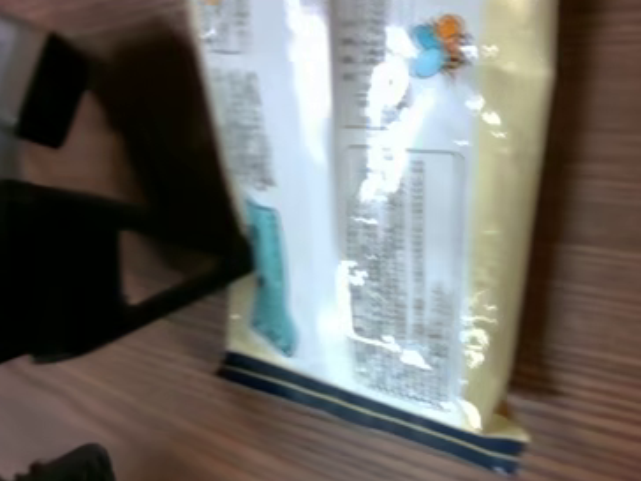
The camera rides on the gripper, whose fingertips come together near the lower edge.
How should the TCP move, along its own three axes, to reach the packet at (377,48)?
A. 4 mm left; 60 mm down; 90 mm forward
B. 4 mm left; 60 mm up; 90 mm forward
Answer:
B
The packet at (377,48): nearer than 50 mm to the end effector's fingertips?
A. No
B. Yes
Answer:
A
